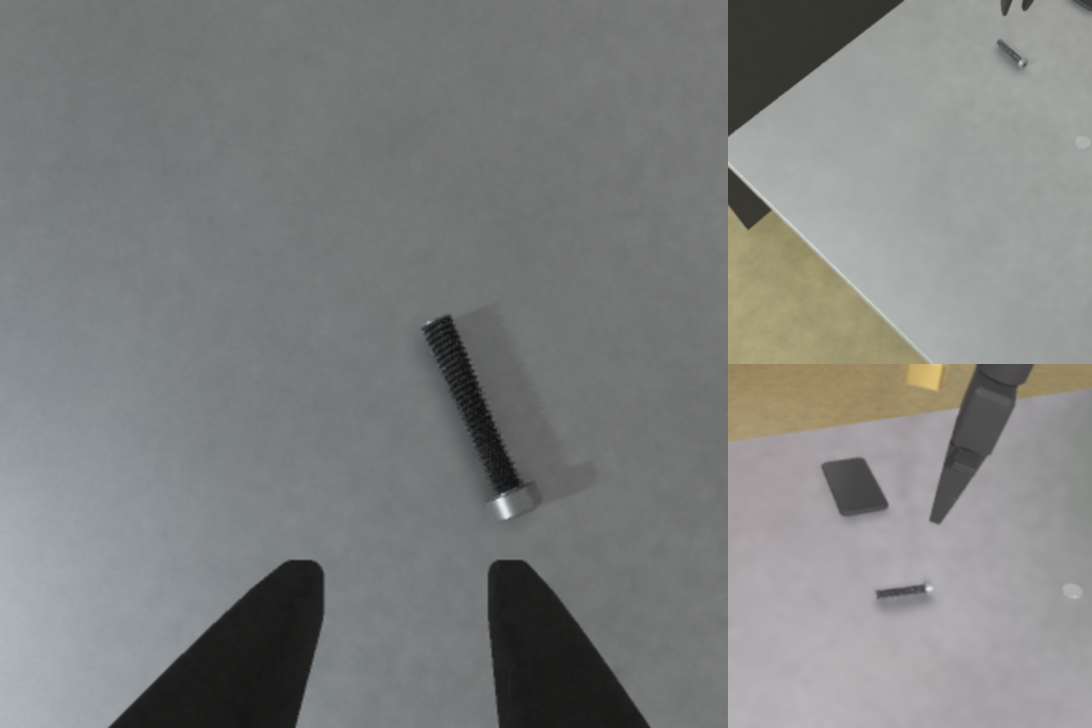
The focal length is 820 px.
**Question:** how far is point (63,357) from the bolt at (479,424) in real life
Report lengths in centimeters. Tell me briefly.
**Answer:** That's roughly 14.4 cm.

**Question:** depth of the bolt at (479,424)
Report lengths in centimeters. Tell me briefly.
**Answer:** About 26.9 cm.

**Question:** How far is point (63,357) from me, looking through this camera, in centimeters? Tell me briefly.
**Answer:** Estimated at 29.4 cm.

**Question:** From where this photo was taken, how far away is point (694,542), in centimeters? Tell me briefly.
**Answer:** Its depth is about 27.5 cm.

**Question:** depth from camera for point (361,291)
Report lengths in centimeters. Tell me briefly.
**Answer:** Its depth is about 29.3 cm.

